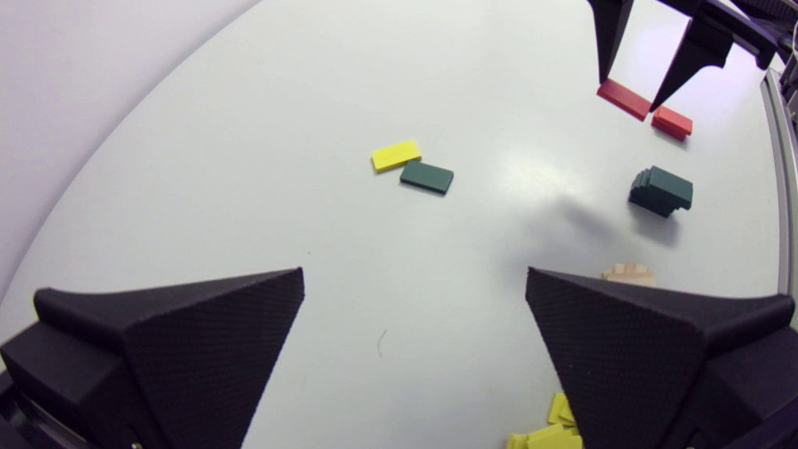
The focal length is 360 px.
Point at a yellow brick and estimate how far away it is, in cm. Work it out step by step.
Location: (398, 153)
Opposite edges: (373, 163), (418, 149)
Span in the image = sqrt((418 - 373)^2 + (163 - 149)^2) = 47 px
Actual span ≈ 4.2 cm
Distance from the camera = focal length * actual span / span in the image = 360 * 4.2 / 47 = 32.2 cm
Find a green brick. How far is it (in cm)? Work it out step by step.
Location: (422, 176)
Opposite edges: (404, 170), (450, 183)
Span in the image = sqrt((450 - 404)^2 + (183 - 170)^2) = 48 px
Actual span ≈ 4.2 cm
Distance from the camera = focal length * actual span / span in the image = 360 * 4.2 / 48 = 31.5 cm
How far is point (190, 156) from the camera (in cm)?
37.5
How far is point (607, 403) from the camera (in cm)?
6.1
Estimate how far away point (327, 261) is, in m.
0.279
